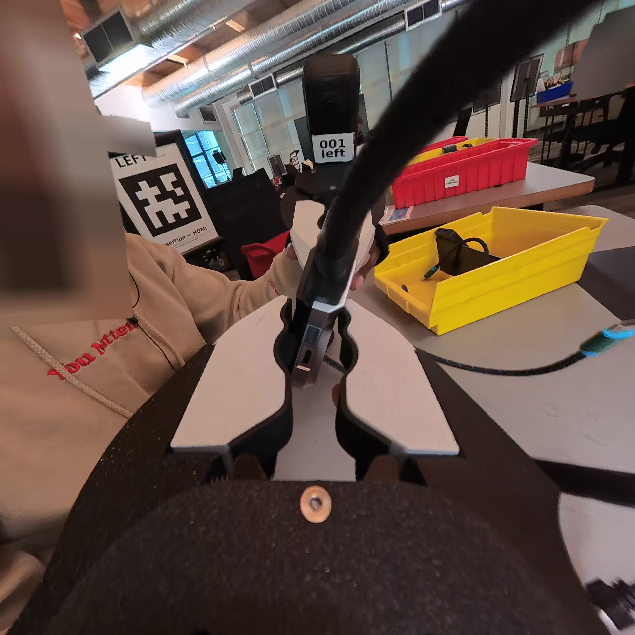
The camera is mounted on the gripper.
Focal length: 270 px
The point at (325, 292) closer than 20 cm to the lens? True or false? True.
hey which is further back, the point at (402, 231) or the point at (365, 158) The point at (402, 231).
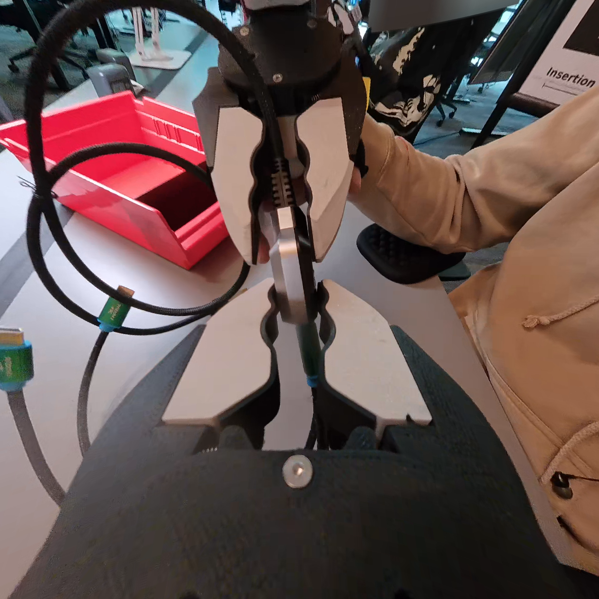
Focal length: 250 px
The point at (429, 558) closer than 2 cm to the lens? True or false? False.
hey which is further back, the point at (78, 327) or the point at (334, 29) The point at (78, 327).
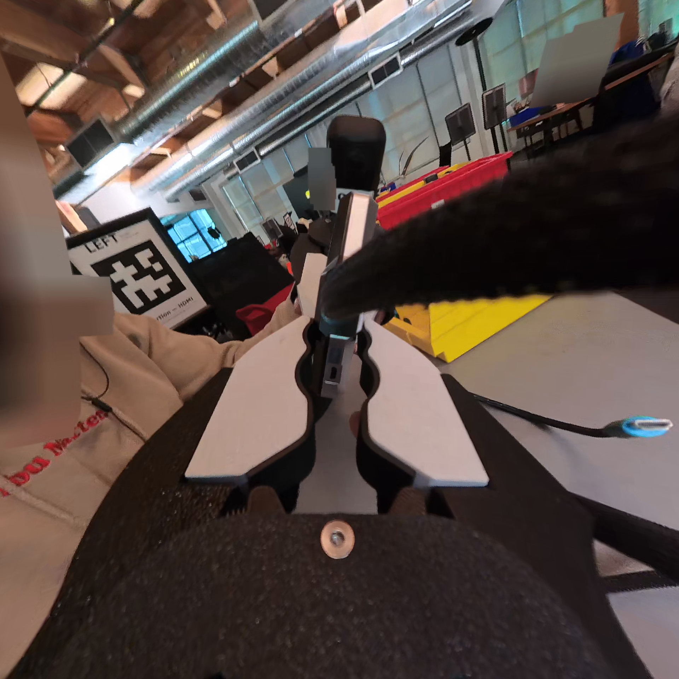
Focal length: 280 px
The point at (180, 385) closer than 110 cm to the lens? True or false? True.
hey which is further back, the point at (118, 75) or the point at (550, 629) The point at (118, 75).
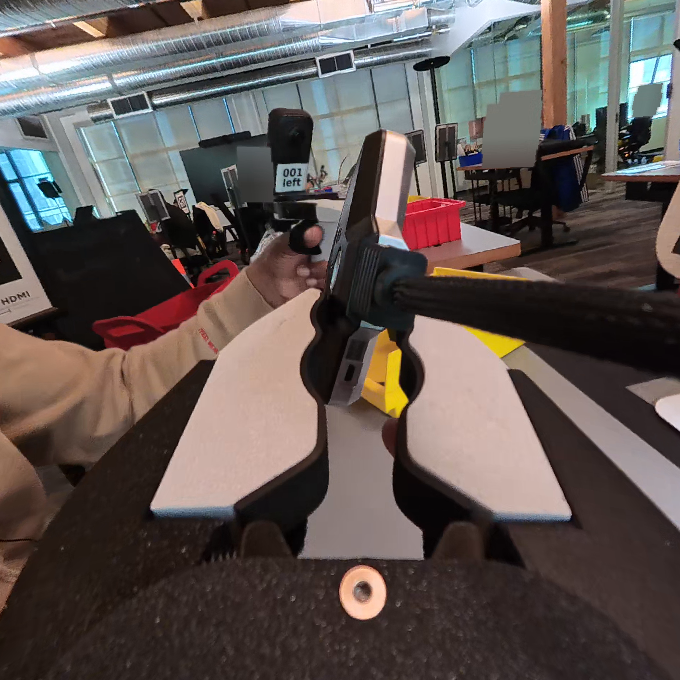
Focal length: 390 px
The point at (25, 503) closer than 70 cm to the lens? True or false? True.
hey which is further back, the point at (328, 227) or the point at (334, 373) The point at (328, 227).
